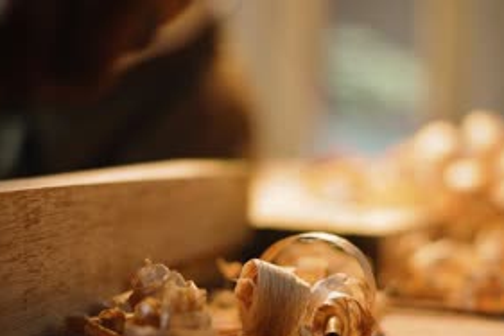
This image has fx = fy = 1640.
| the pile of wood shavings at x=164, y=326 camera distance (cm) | 63 |
